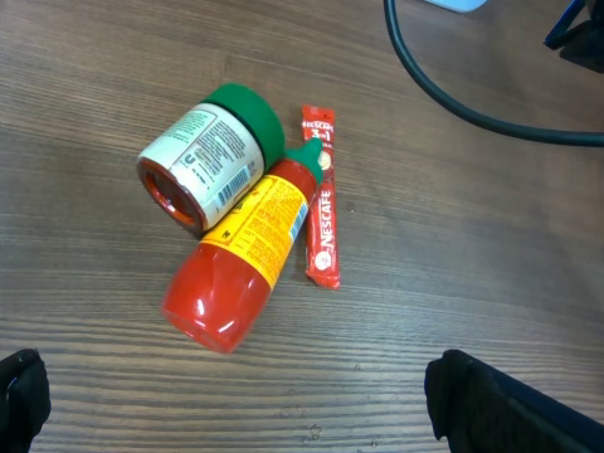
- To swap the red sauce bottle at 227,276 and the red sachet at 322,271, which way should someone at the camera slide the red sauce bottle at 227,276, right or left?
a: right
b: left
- a
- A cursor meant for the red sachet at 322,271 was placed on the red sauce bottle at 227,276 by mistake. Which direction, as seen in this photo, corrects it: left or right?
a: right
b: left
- a
